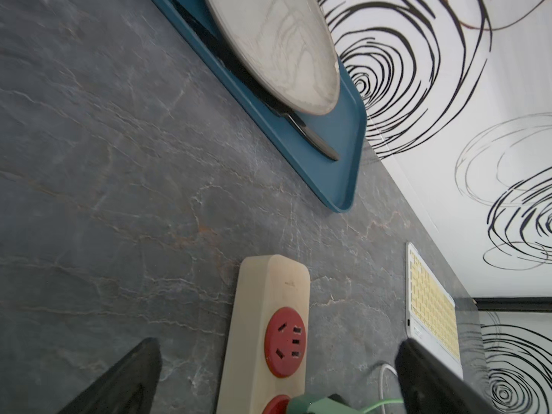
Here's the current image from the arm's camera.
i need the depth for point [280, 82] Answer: 9.8 in from the camera.
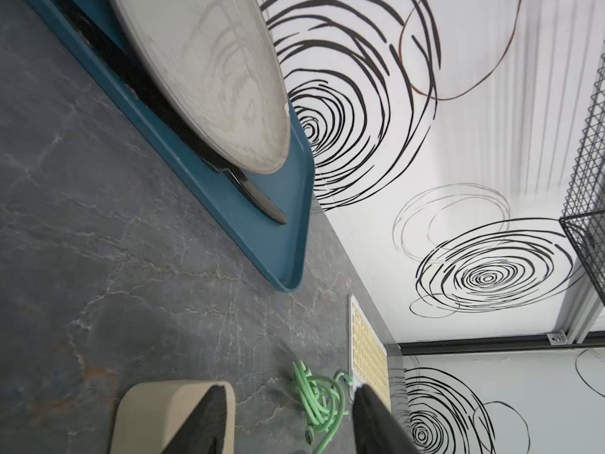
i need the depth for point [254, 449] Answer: 7.4 in from the camera.
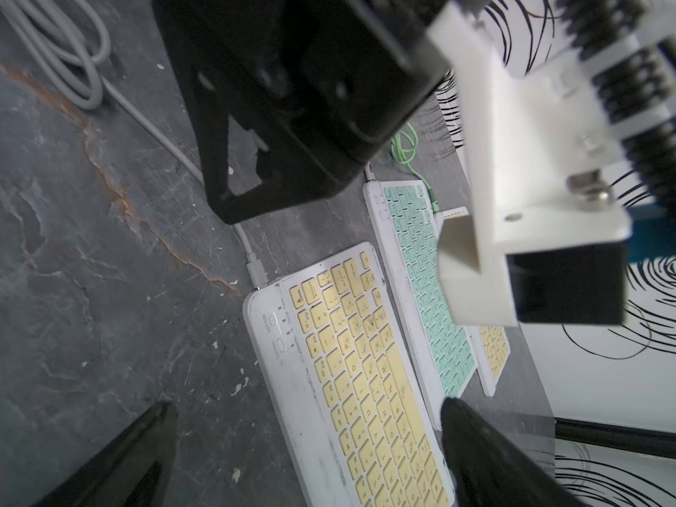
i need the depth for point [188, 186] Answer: 6.2 in from the camera.
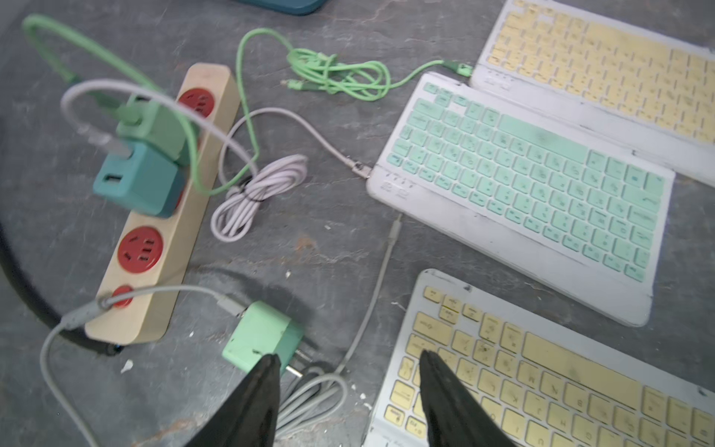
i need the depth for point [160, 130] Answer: 7.4 in from the camera.
